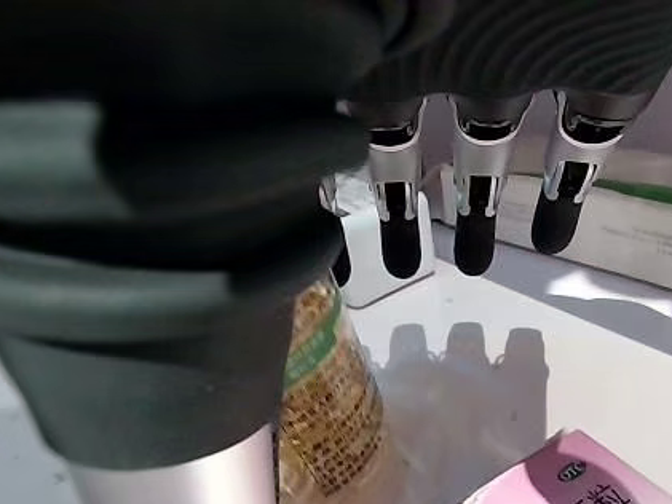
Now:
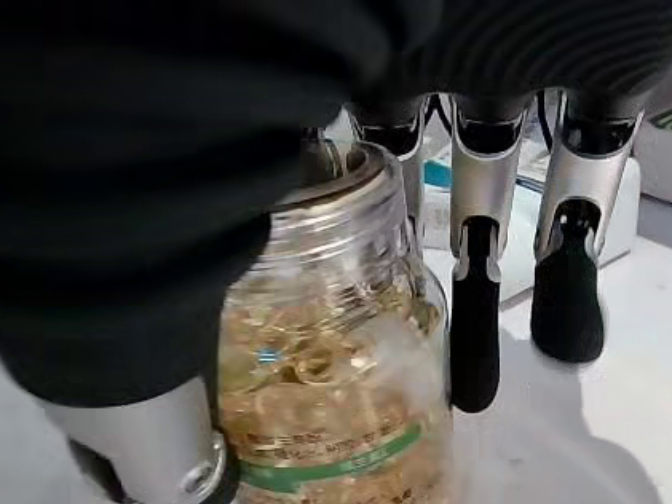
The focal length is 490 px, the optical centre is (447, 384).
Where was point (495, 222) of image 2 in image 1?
moved
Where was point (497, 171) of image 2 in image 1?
moved
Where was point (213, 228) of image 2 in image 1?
on the gripper
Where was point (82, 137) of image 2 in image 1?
on the gripper
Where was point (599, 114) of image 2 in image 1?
on the gripper
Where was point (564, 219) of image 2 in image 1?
on the gripper
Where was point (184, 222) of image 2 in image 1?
on the gripper
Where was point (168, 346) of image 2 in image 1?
on the gripper
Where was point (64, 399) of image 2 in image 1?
on the gripper
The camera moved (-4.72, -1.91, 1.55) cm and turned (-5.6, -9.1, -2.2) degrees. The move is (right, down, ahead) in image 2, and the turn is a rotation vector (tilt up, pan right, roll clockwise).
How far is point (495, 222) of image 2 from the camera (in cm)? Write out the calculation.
In image 1: it moved, so can't triangulate
Depth: about 11.4 cm
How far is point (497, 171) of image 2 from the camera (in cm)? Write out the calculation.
In image 1: it moved, so can't triangulate
Depth: about 11.1 cm
